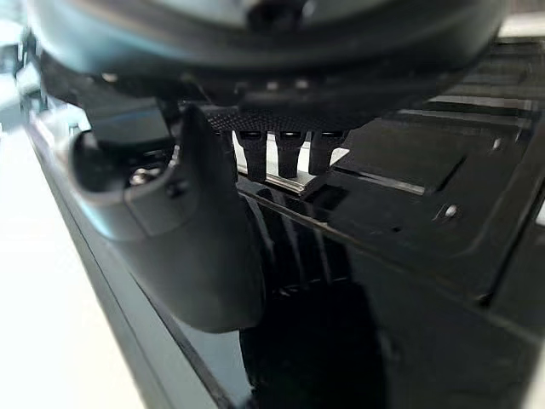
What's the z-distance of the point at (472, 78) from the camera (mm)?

That's 174 millimeters.

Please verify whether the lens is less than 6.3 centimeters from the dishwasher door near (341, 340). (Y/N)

N

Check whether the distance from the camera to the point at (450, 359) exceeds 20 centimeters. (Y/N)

N

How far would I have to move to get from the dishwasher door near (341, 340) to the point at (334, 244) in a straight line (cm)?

~3.9 centimeters

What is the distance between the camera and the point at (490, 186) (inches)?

It's about 4.5 inches away.

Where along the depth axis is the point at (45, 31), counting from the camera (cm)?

It's 4.6 centimeters away.

